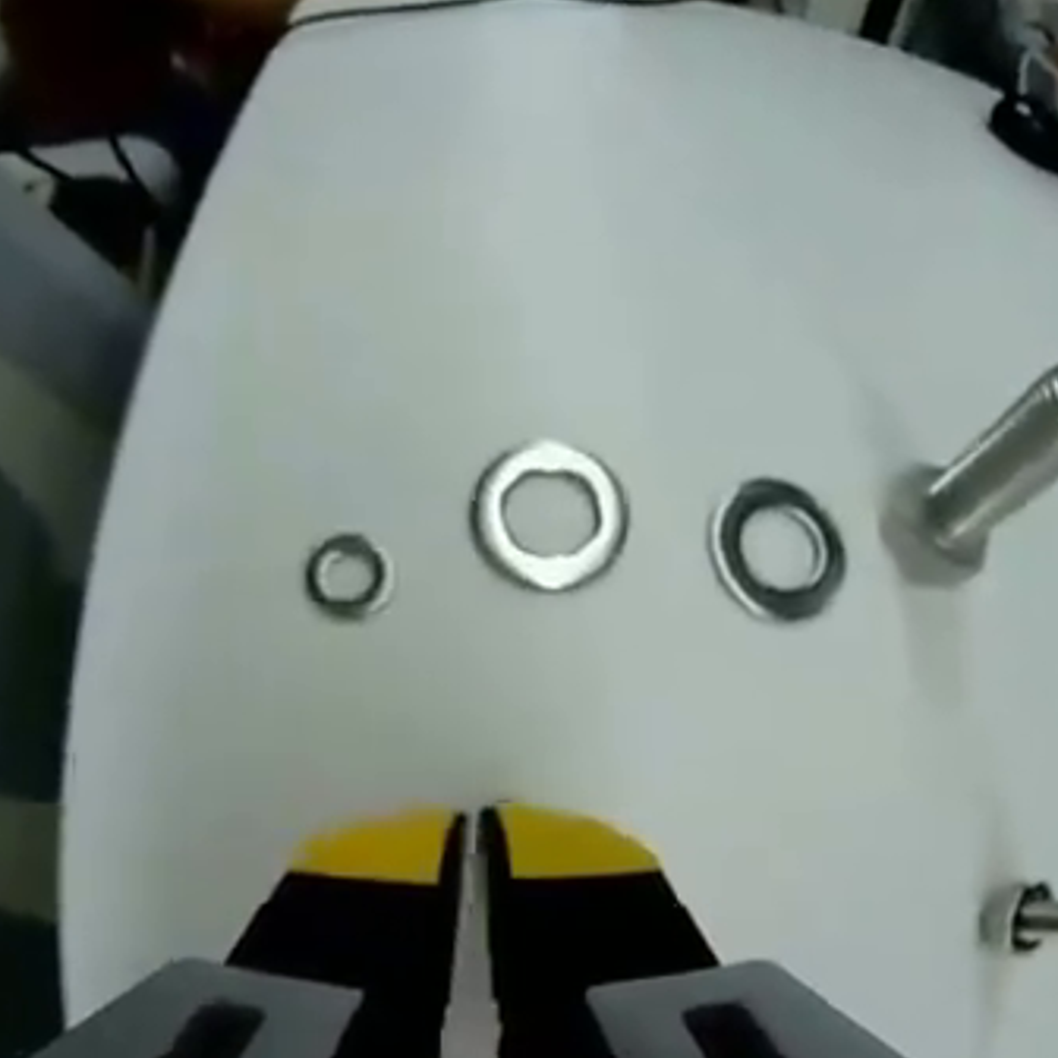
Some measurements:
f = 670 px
Assuming x increases rightward, does the large bolt at (999, 467) have a smaller x-coordinate than the image's centre pixel?
Answer: No
If the small washer at (344, 571) tows the large bolt at (999, 467) behind it, which way is the pair heading in the image, left or right?
Answer: Left
